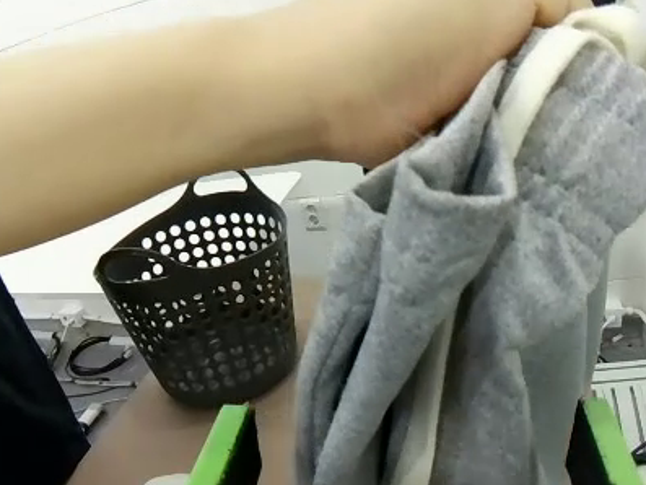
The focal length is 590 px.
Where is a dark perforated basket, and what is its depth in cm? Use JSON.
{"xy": [196, 284], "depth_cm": 61.4}
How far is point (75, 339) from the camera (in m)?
2.636
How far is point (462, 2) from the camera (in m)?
0.162
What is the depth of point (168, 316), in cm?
62.8
